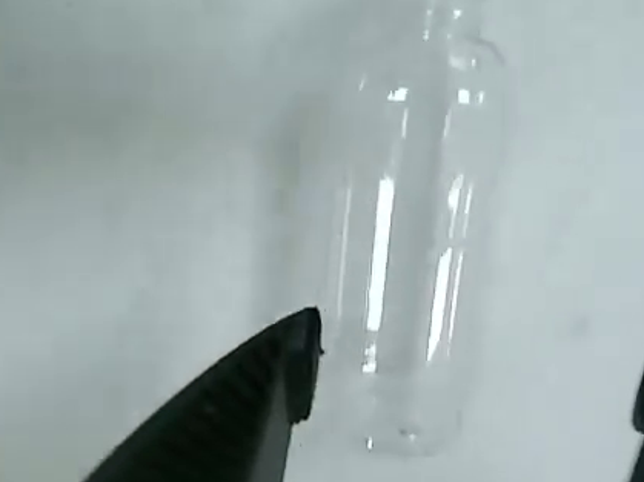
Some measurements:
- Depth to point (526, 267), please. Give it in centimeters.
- 20.0 cm
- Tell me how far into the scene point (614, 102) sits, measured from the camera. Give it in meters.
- 0.195 m
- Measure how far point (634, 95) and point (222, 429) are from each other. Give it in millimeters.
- 157 mm
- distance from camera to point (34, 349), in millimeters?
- 183 mm
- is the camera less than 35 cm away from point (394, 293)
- Yes
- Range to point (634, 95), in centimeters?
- 19.6 cm
